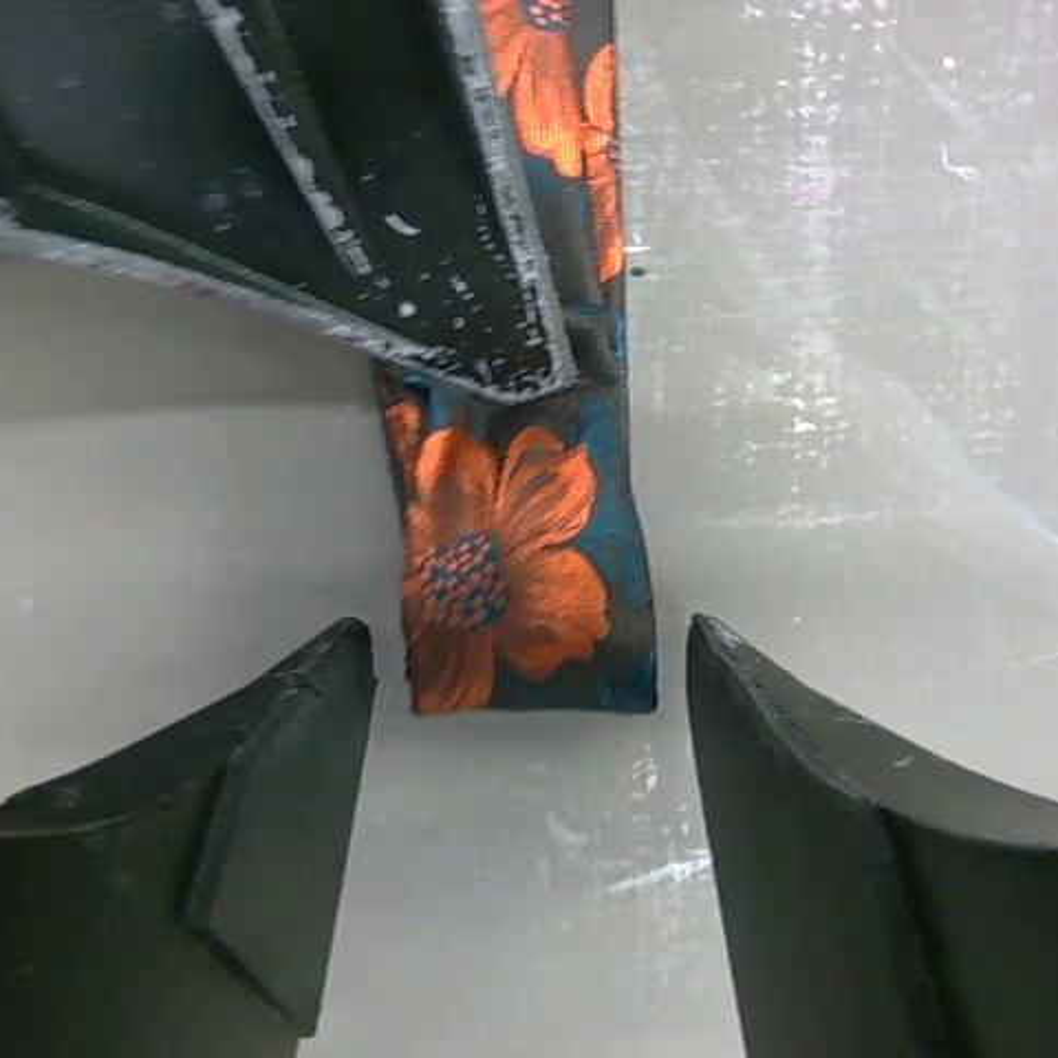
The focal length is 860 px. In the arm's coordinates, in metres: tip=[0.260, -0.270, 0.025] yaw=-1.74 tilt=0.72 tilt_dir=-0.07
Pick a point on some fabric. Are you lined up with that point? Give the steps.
Fabric: pixel (525, 583)
Going straight down, the gripper lands at: (526, 641)
Error right in the picture ≈ 0.002 m
Error up in the picture ≈ 0.013 m
Picture right, in the arm's axes = (cos(yaw), sin(yaw)) = (cos(-1.74), sin(-1.74)) = (-0.168, -0.986)
Picture up, in the arm's axes = (-sin(yaw), cos(yaw)) = (0.986, -0.168)
Move = error right · picture right + error up · picture up = 0.002 · (-0.168, -0.986) + 0.013 · (0.986, -0.168) = (0.012, -0.004) m
Goal = tip + move = (0.260, -0.270) + (0.012, -0.004) = (0.272, -0.274) m
Length of the move = √(0.012² + (-0.004)²) = 0.013 m
Lined up (within 0.02 m)? 0.013 < 0.02, so yes
